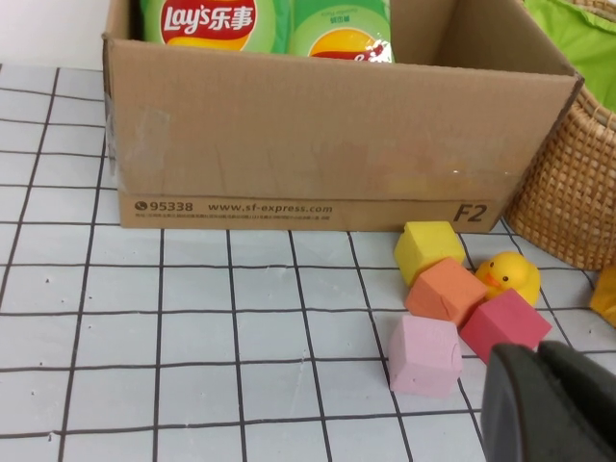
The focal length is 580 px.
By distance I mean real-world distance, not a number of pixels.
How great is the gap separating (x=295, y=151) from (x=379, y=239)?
124mm

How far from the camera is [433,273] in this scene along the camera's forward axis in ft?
1.38

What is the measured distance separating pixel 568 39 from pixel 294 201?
0.39 meters

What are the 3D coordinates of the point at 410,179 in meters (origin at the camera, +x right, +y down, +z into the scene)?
(0.080, -0.046, 0.442)

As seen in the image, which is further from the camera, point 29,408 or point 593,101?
point 593,101

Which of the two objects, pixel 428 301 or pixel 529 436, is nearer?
pixel 529 436

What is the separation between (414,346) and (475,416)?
64mm

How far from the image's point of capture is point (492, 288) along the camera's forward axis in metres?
0.43

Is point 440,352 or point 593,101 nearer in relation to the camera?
point 440,352

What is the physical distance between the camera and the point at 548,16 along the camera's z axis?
61.6cm

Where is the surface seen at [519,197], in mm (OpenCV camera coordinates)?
(184, -37, 504)

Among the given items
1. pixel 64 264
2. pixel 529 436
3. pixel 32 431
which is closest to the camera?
pixel 529 436

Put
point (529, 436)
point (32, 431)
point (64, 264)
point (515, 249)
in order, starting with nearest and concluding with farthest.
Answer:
point (529, 436)
point (32, 431)
point (64, 264)
point (515, 249)

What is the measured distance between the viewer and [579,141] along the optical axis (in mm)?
446

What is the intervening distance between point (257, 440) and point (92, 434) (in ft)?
0.30

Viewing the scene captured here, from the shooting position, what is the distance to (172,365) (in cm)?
36.9

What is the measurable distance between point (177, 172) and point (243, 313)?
0.356 ft

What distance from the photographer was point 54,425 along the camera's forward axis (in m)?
0.33

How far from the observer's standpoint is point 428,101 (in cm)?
38.5

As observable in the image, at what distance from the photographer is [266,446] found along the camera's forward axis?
341mm

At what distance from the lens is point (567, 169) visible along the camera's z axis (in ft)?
1.51

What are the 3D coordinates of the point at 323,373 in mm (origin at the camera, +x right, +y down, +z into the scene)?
(12, 88, 384)

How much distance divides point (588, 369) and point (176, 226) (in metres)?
0.38
